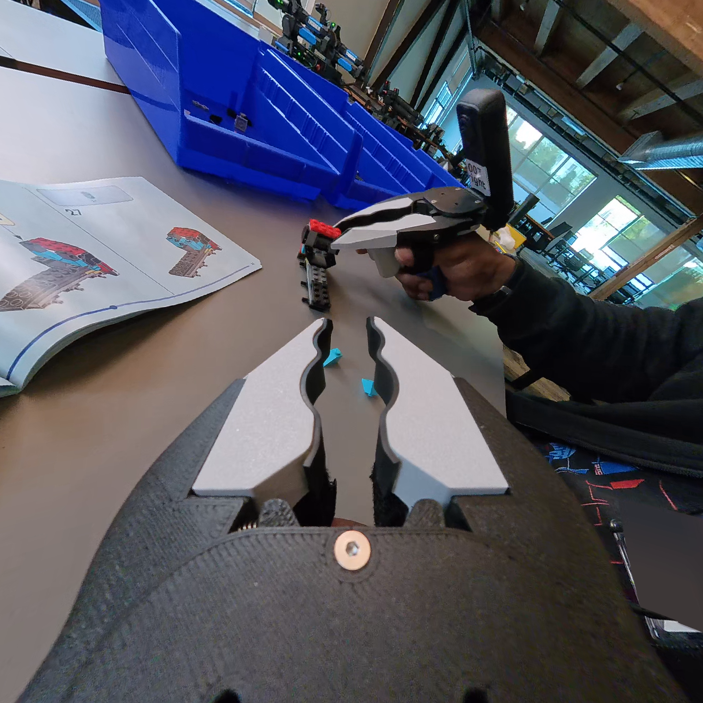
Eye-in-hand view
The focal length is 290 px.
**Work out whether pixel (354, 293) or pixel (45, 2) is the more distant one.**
pixel (45, 2)

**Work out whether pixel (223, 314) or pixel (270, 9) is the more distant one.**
pixel (270, 9)

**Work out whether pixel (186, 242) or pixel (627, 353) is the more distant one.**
pixel (627, 353)

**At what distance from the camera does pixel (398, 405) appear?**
about 8.4 cm

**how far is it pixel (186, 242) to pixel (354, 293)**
about 16.7 cm

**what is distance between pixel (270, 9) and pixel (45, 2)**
about 246.7 cm

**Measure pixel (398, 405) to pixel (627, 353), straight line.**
about 41.5 cm

